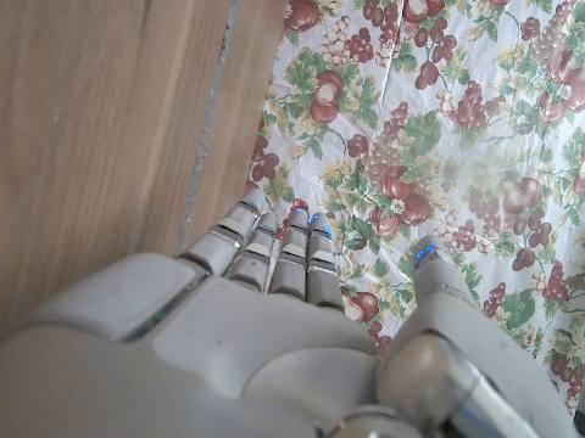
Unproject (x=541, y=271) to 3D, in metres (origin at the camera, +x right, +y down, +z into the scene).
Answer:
(0.545, 0.107, 0.529)

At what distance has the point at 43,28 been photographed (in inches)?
4.42

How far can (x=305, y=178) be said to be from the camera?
0.54 meters

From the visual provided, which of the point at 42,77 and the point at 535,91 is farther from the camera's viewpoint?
the point at 535,91

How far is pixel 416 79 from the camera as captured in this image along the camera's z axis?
0.53 metres

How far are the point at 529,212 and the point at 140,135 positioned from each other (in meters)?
0.69

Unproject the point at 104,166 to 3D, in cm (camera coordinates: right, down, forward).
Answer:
(-9.7, -2.5, 15.8)

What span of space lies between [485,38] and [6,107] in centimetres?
70.2

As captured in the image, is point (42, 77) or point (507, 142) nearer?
point (42, 77)

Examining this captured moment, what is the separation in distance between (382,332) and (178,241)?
44.8 cm

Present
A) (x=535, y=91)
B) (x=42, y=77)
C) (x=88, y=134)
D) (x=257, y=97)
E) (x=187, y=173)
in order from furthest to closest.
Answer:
(x=535, y=91) > (x=257, y=97) > (x=187, y=173) > (x=88, y=134) > (x=42, y=77)

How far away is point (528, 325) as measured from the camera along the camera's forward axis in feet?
1.76

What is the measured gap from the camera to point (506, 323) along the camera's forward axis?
1.770ft

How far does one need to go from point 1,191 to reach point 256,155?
0.44 m

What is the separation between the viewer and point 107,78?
0.15 meters

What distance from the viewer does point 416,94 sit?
0.53 m

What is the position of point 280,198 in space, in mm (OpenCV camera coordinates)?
(-19, -35, 540)

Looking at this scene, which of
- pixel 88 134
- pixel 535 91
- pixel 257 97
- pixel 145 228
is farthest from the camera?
pixel 535 91

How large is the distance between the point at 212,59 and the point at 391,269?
45.7cm

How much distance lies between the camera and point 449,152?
528 millimetres

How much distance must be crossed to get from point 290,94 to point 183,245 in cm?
36.3

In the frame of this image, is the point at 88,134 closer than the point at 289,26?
Yes

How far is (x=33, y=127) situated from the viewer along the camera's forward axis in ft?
0.38
